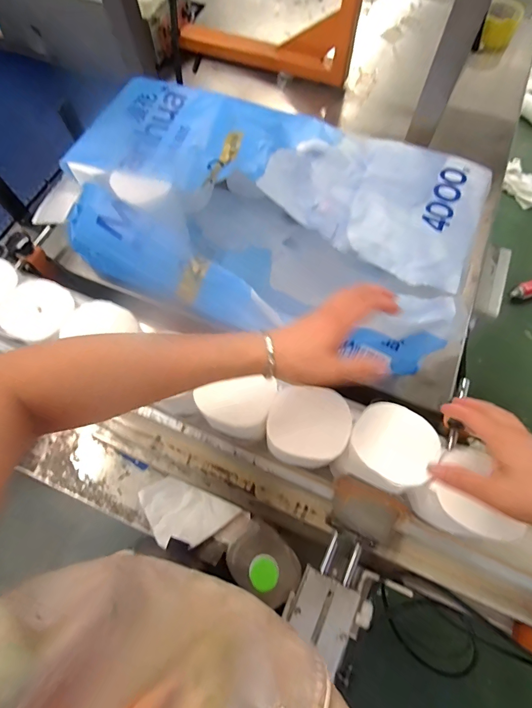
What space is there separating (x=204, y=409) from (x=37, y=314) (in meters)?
0.248

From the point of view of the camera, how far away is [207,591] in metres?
0.271

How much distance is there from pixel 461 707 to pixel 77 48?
7.379 ft

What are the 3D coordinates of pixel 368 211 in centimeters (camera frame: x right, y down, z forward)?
(14.7, -20.4, 52.0)

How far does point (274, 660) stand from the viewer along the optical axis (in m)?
0.216

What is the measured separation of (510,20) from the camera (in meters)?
0.824

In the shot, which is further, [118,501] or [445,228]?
[118,501]

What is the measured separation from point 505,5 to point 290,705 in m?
1.266

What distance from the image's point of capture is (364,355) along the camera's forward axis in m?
0.516

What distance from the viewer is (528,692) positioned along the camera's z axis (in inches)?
42.18

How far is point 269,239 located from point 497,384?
4.231 ft

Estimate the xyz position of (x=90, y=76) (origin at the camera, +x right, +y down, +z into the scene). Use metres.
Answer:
(-0.429, -0.679, 0.887)

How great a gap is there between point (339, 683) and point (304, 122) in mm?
749

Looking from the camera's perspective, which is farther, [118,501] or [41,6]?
[41,6]

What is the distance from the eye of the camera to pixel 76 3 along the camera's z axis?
76.4cm

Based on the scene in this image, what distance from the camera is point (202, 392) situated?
0.409 metres

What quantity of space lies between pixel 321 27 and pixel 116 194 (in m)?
0.568

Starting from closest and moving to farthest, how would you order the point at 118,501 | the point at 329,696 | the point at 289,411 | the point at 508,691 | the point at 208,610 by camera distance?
the point at 329,696 → the point at 208,610 → the point at 289,411 → the point at 118,501 → the point at 508,691

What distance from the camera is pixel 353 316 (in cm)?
33.2

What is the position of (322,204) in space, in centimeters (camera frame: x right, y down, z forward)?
(8.1, -21.6, 52.5)

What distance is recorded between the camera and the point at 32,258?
591 millimetres

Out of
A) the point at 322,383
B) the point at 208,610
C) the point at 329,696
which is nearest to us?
the point at 329,696

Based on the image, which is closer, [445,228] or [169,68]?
[445,228]
